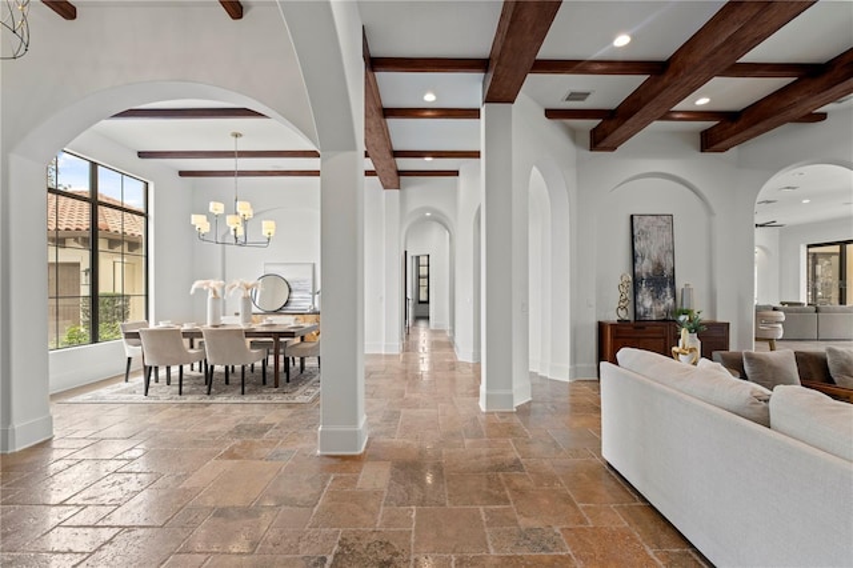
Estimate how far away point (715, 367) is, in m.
2.433
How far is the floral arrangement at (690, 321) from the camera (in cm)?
425.4
